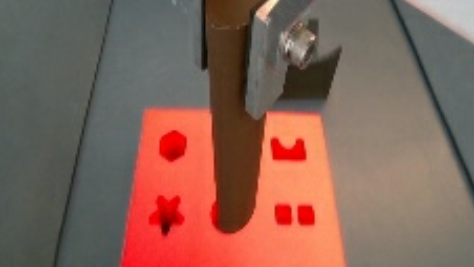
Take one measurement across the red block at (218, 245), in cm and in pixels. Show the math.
Actual span ≈ 22.5 cm
Opposite edges: (126, 242), (342, 250)
Apparent span = √((342 − 126)² + (250 − 242)²) = 216 px
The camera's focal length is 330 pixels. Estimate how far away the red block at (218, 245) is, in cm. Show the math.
Depth = focal length × actual span ÷ apparent span = 330 × 22.5 ÷ 216 = 34.4 cm
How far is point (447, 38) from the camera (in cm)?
50.8
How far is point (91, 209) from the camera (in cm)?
41.6
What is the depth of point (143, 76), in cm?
52.6
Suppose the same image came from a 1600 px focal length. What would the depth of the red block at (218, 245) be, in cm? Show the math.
Depth = focal length × actual span ÷ apparent span = 1600 × 22.5 ÷ 216 = 166.7 cm
